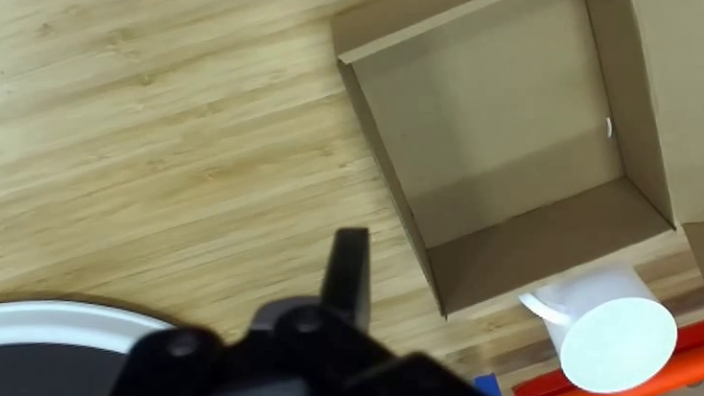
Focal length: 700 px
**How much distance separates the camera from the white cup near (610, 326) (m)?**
That's 0.418 m.

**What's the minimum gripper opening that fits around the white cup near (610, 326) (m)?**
0.066 m wide.

